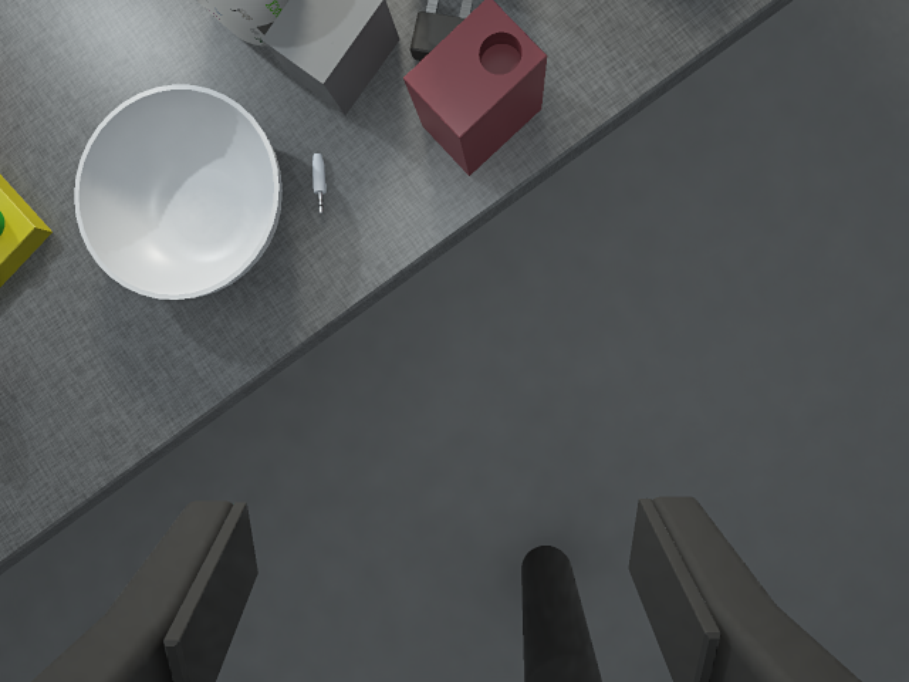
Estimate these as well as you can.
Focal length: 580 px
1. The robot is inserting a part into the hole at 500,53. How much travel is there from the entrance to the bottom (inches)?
0.5
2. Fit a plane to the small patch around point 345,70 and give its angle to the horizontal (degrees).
90
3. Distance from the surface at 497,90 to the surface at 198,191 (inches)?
8.5
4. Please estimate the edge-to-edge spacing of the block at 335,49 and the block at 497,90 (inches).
1.9
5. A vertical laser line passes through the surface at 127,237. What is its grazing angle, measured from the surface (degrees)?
42
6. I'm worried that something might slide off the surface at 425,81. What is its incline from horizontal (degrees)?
0
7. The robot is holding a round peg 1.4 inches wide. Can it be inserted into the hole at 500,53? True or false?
false
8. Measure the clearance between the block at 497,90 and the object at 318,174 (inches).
2.7
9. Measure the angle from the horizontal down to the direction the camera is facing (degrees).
84
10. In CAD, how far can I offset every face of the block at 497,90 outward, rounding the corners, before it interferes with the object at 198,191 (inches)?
3.5
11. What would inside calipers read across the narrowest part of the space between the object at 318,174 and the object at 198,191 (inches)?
0.9
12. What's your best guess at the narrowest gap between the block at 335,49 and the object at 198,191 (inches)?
1.5
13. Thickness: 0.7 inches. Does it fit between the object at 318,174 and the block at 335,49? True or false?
true
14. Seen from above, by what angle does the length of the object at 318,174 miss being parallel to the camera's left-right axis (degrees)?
86
